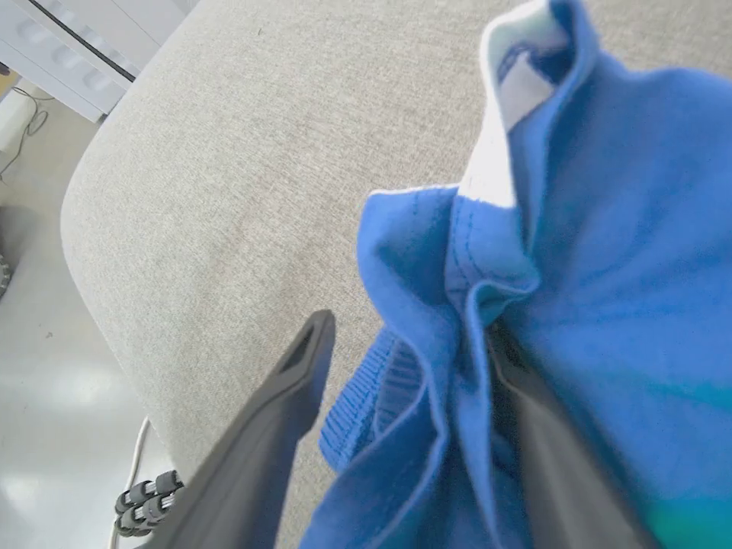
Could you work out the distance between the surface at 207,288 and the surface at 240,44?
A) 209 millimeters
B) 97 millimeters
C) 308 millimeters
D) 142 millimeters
A)
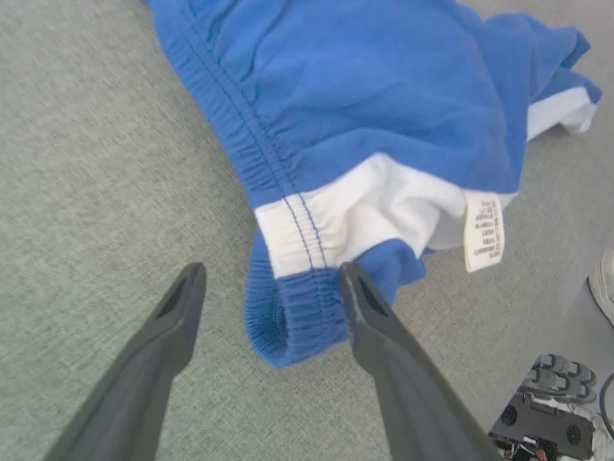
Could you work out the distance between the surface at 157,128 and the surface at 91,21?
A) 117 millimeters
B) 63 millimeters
B)
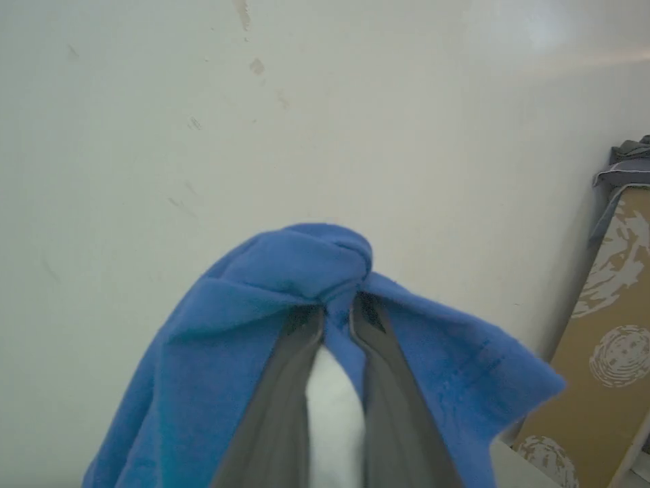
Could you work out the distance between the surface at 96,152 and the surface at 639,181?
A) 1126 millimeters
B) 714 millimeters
A)
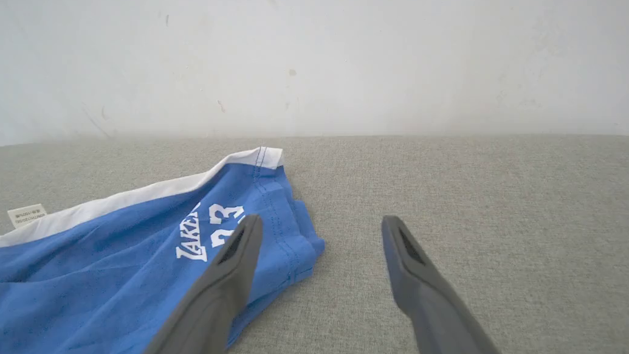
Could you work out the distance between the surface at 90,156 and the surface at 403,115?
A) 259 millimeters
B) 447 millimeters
B)
